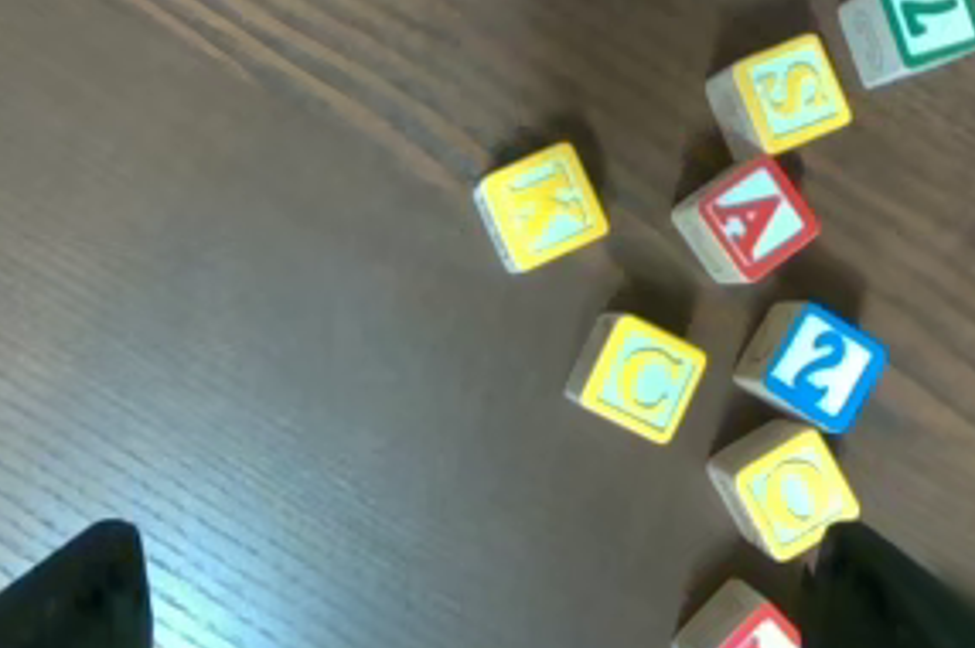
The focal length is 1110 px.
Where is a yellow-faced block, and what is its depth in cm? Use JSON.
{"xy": [540, 206], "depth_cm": 32.9}
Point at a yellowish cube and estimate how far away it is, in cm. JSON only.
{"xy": [639, 370], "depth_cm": 32.7}
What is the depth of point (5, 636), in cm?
7.2
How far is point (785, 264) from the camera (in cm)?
36.4
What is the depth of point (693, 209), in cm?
33.9
